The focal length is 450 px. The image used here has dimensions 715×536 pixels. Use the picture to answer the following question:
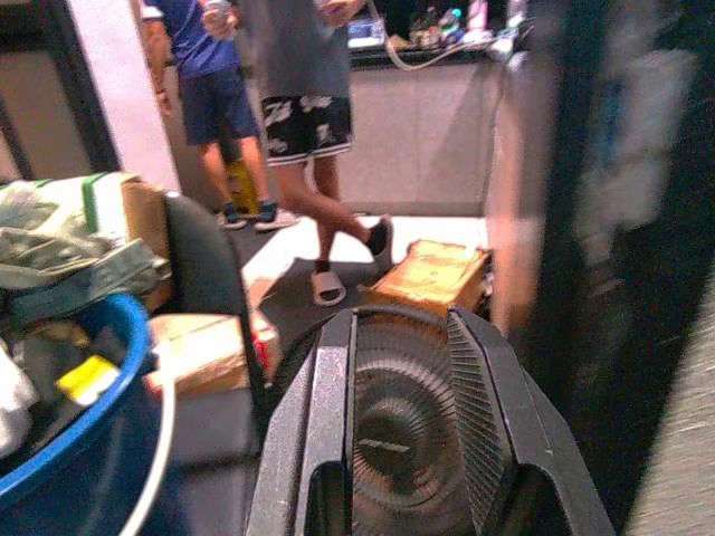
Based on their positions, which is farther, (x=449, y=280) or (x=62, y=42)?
(x=449, y=280)

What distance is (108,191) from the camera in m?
0.499

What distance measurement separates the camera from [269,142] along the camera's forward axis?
1284mm

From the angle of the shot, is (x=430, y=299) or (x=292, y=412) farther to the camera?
(x=430, y=299)

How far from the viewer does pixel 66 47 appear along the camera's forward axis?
0.929m

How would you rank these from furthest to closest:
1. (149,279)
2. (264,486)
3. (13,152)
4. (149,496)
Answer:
(13,152) → (149,279) → (149,496) → (264,486)

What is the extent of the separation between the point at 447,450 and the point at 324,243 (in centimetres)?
102.0

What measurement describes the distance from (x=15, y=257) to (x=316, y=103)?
0.959m

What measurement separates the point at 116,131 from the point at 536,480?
1180 mm

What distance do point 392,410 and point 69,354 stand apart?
0.343m

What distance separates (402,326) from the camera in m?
0.541

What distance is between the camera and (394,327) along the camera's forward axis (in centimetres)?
54.4

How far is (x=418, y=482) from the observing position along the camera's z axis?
521 mm

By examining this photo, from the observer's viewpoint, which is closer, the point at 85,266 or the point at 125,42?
the point at 85,266

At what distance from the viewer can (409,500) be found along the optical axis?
527 millimetres

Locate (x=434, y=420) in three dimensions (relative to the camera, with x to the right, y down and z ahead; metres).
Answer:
(0.085, 0.179, 0.507)

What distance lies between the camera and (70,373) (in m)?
0.419

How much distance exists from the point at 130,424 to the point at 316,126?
1.031 m

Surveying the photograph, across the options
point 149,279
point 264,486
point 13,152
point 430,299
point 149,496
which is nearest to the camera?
point 264,486

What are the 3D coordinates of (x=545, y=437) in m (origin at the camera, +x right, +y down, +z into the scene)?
(0.029, 0.027, 0.069)

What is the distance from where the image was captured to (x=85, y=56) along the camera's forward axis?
95.9cm

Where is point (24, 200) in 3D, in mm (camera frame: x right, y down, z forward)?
(-348, -64, 466)

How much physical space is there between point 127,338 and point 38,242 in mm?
122
